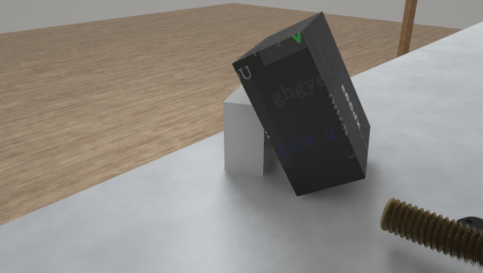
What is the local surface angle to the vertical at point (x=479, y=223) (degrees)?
90°

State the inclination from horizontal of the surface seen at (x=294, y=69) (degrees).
90°

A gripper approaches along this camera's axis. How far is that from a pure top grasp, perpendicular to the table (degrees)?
65°

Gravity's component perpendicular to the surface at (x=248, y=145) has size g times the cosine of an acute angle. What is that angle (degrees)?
90°

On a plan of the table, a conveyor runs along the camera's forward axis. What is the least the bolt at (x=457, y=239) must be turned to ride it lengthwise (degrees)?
50°

